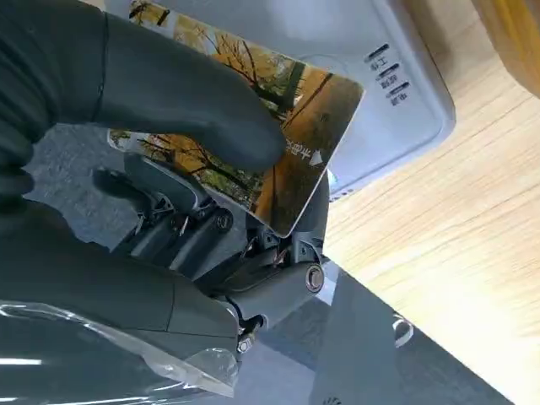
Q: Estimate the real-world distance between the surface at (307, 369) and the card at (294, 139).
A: 191.0cm
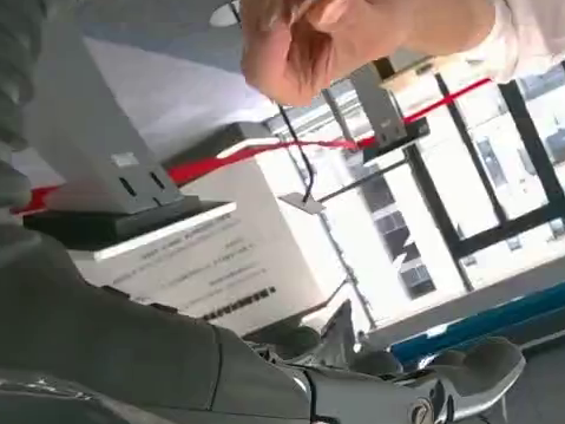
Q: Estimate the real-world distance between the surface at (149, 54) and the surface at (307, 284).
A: 259.7cm
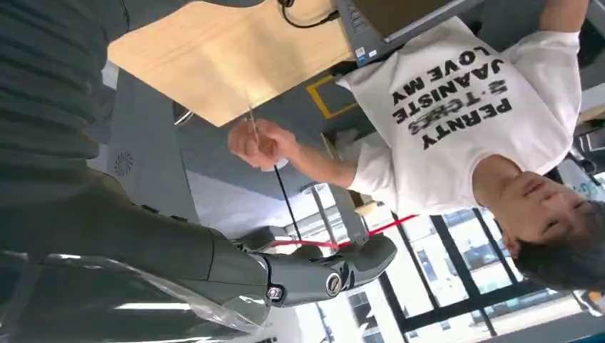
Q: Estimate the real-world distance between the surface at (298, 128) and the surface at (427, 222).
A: 301.2cm
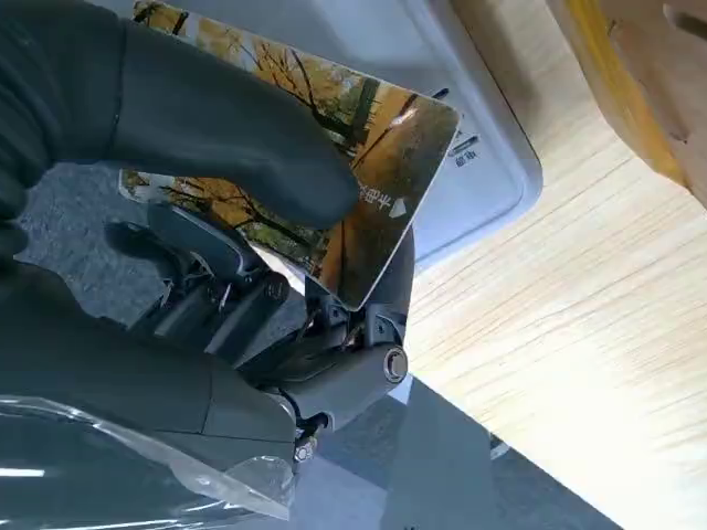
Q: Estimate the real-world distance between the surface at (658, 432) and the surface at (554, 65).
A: 20.2cm
